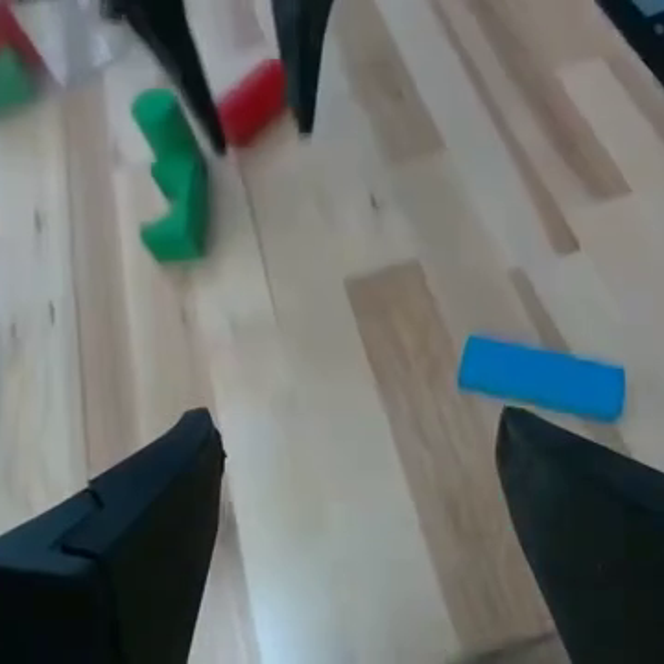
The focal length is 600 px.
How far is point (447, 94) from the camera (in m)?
0.40
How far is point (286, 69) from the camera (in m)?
0.28
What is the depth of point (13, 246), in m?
0.41
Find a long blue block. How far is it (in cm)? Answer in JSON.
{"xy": [576, 386], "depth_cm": 28.4}
